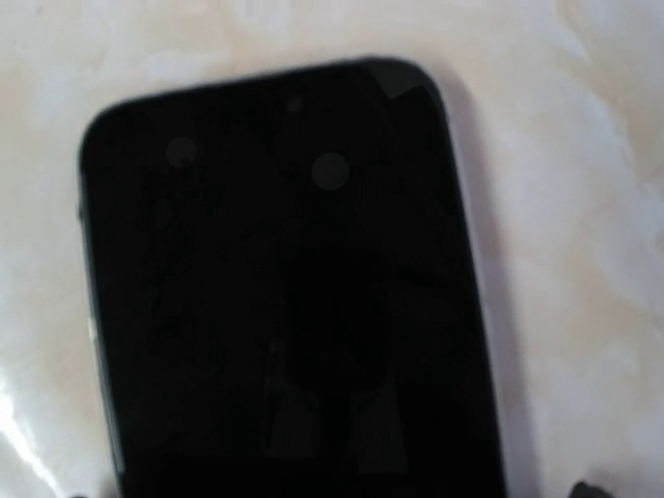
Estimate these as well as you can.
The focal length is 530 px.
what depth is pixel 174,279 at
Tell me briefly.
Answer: About 9.5 cm from the camera.
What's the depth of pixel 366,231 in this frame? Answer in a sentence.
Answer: It's about 9.5 cm away.
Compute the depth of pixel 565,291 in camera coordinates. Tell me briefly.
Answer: Around 10.0 cm.
